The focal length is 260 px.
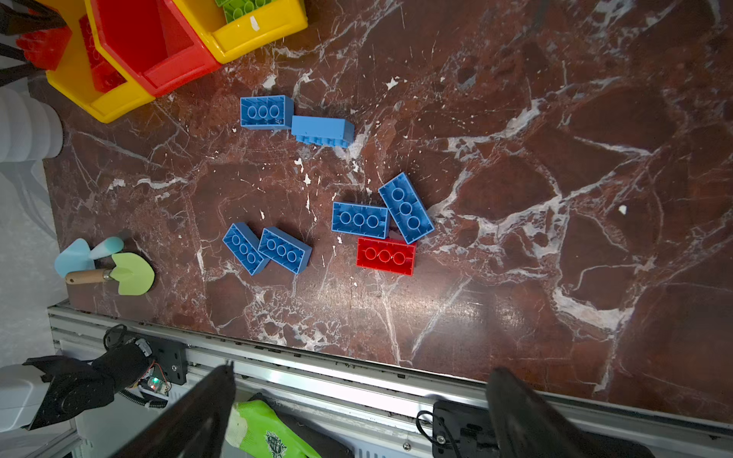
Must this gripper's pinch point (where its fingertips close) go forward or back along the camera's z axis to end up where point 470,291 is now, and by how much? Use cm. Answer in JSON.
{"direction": "forward", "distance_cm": 18.6}

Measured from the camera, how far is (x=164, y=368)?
17.96 inches

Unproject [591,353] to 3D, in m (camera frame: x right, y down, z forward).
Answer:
(0.229, 0.111, 0.251)

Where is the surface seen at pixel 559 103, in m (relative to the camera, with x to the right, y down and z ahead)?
(0.184, -0.108, 0.233)

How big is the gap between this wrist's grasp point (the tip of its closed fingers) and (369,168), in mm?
236

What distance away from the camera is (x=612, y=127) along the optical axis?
0.224m

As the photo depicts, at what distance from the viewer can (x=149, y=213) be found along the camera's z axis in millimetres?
429

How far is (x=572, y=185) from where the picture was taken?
0.782ft

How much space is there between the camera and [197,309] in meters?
0.423

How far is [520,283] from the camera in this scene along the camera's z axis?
0.263m

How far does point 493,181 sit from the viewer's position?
0.849ft

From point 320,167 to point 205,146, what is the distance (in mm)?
185

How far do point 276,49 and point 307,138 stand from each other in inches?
4.53

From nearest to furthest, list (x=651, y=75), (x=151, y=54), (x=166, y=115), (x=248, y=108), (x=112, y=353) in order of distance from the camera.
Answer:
(x=651, y=75) < (x=248, y=108) < (x=151, y=54) < (x=166, y=115) < (x=112, y=353)

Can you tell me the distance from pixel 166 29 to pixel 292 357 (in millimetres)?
472

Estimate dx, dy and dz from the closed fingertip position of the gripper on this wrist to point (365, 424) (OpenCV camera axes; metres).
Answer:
(0.013, 0.190, 0.248)

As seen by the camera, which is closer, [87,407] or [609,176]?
[609,176]

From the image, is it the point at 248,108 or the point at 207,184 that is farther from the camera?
the point at 207,184

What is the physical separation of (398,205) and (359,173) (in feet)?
0.201

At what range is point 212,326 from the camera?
0.416m

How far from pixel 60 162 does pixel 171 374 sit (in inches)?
17.04

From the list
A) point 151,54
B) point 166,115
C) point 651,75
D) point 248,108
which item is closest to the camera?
point 651,75

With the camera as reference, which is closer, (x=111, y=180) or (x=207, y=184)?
(x=207, y=184)

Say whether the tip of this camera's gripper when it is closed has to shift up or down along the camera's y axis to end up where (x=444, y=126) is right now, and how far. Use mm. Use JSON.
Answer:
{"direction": "up", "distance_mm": 151}

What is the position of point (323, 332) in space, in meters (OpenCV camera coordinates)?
(-0.044, 0.128, 0.348)

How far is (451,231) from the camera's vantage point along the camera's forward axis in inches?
10.97

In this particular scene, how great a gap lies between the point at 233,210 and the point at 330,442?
32.8 centimetres
